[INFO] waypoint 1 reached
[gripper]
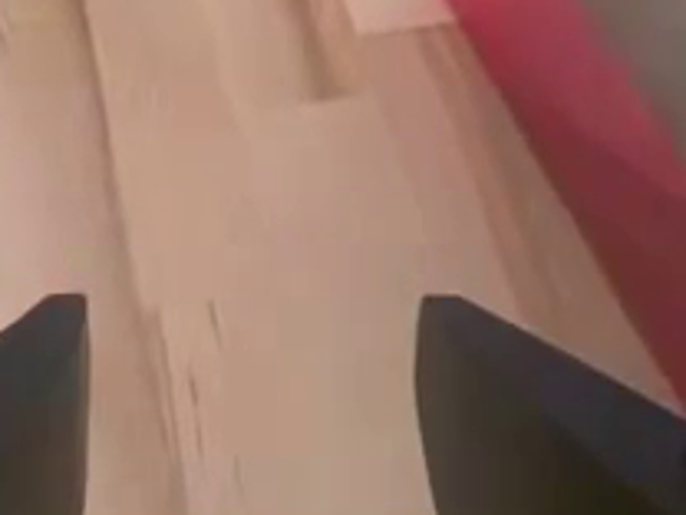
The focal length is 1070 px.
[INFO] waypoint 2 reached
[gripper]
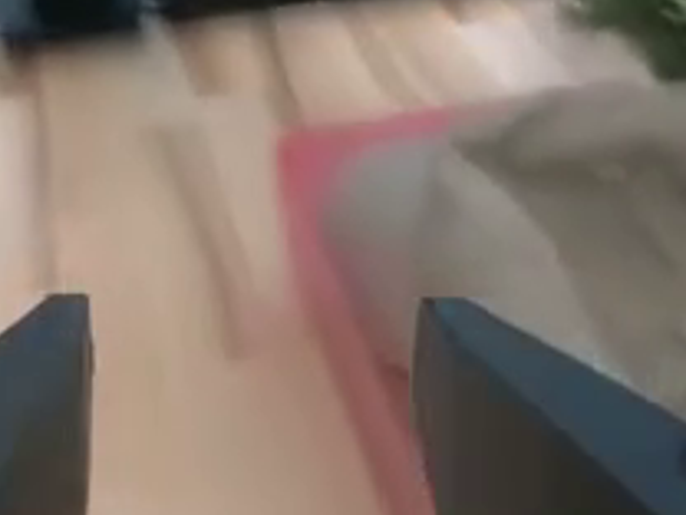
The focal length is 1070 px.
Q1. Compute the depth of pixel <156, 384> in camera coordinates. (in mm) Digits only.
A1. 462

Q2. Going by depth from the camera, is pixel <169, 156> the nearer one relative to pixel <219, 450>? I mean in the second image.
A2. no

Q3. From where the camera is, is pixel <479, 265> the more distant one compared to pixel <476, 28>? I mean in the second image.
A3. no

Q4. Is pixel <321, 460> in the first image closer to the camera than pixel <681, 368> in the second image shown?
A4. yes

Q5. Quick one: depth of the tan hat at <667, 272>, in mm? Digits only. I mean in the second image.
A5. 391

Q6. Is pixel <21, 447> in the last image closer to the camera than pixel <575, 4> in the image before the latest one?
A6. yes

